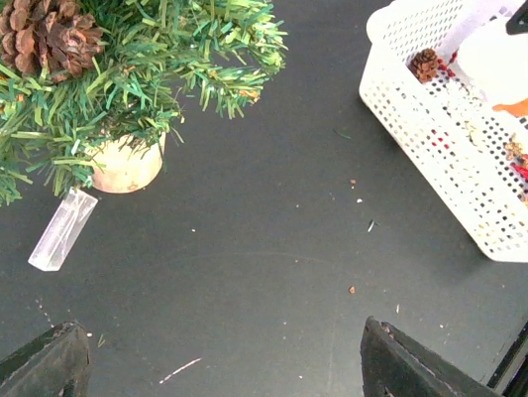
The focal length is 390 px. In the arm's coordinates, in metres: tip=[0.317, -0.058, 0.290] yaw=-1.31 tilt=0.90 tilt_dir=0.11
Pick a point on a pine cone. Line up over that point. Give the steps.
Pine cone: at (42, 29)
Spot straight below the gripper: (170, 377)
Gap right in the image ~ -0.075 m
Gap up in the image ~ 0.126 m
Image right, in the arm's axes = (cos(yaw), sin(yaw)) = (cos(-1.31), sin(-1.31)) = (0.258, -0.966)
Image up, in the arm's axes = (-sin(yaw), cos(yaw)) = (0.966, 0.258)
Move = gap right * image right + gap up * image up = -0.075 * (0.258, -0.966) + 0.126 * (0.966, 0.258) = (0.102, 0.105) m
New position = tip + move = (0.317, -0.058) + (0.102, 0.105) = (0.419, 0.047) m
Distance to move = sqrt(0.102**2 + 0.105**2) = 0.146 m
Lined up before moving (within 0.02 m)? 0.146 >= 0.02, so no
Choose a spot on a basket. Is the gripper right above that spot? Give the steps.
Basket: at (452, 133)
Spot straight below the gripper: (170, 377)
Gap right in the image ~ 0.260 m
Gap up in the image ~ 0.222 m
Image right, in the arm's axes = (cos(yaw), sin(yaw)) = (cos(-1.31), sin(-1.31)) = (0.258, -0.966)
Image up, in the arm's axes = (-sin(yaw), cos(yaw)) = (0.966, 0.258)
Move = gap right * image right + gap up * image up = 0.260 * (0.258, -0.966) + 0.222 * (0.966, 0.258) = (0.282, -0.194) m
New position = tip + move = (0.317, -0.058) + (0.282, -0.194) = (0.599, -0.252) m
Distance to move = sqrt(0.282**2 + (-0.194)**2) = 0.342 m
Lined up (within 0.02 m)? 0.342 >= 0.02, so no
